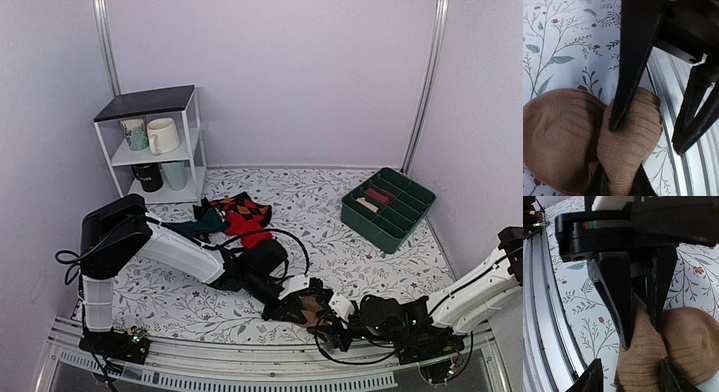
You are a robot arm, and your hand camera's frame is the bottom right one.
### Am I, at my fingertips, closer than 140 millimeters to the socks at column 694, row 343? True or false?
True.

